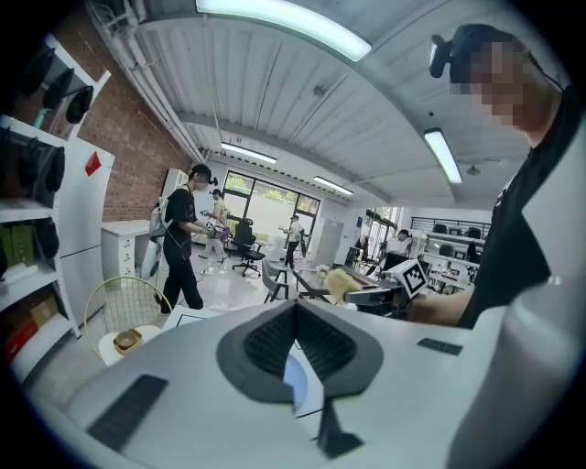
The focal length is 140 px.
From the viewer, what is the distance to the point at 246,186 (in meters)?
4.154

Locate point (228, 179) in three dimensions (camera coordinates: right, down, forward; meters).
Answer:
(-2.078, -1.717, 3.949)

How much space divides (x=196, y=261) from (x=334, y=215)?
418.2cm

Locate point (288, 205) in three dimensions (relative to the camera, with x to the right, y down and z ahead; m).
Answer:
(-0.193, -0.932, 4.535)

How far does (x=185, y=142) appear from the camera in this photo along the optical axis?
215.2 centimetres

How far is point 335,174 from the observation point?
2.886 metres

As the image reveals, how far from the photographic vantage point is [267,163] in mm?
3737

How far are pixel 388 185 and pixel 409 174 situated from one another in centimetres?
76.8

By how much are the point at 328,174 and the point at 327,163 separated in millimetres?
801

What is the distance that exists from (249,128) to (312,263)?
403.7 centimetres

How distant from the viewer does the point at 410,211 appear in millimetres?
4075

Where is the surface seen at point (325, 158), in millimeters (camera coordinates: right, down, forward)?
(660, -1625, 2722)

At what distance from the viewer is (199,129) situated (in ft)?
7.416

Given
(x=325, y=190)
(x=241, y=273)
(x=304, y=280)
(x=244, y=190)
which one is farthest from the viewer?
(x=325, y=190)

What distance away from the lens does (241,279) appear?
8.266ft

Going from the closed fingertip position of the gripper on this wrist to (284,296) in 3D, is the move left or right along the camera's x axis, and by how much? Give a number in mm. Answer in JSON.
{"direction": "left", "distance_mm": 126}

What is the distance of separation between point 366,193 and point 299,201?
6.936 ft

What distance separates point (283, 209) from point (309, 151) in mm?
2195

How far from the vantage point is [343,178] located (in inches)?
116.68

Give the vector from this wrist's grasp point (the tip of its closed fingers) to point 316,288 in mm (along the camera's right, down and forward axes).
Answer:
(238, 567, 1397)

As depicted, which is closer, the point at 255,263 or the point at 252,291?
the point at 252,291

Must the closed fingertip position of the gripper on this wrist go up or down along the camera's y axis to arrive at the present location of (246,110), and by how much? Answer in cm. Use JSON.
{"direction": "up", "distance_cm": 200.8}

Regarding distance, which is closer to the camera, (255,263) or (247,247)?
(247,247)

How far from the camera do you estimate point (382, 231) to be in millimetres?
4222

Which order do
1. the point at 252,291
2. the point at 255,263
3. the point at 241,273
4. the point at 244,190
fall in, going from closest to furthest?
the point at 252,291, the point at 241,273, the point at 255,263, the point at 244,190

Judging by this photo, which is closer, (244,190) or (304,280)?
(304,280)

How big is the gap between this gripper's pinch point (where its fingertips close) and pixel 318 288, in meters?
1.543
